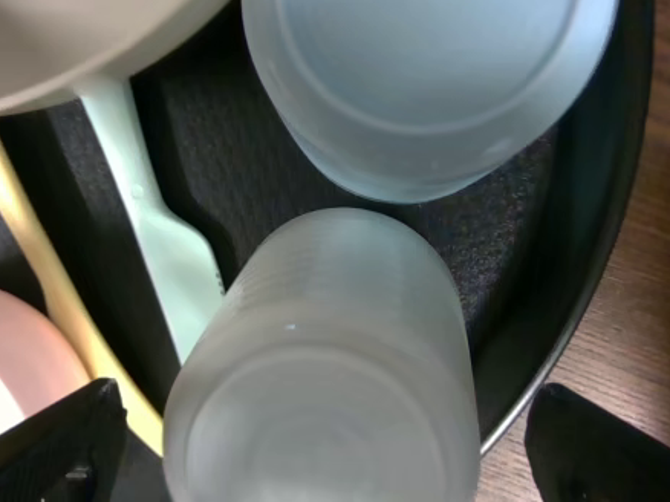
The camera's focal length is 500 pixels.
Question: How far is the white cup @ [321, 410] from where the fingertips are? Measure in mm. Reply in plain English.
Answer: The gap from the gripper tips to the white cup @ [321, 410] is around 15 millimetres.

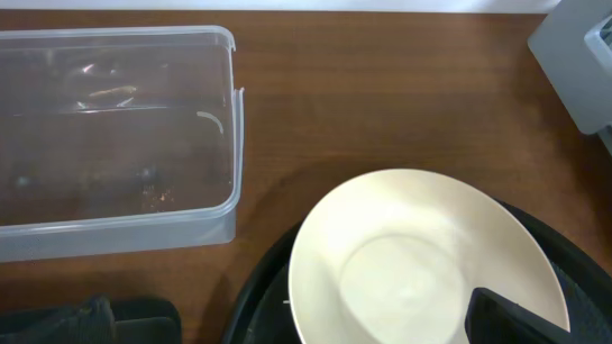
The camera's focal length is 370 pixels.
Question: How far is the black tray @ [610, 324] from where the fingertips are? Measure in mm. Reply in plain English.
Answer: The gap from the gripper tips to the black tray @ [610, 324] is around 365 millimetres.

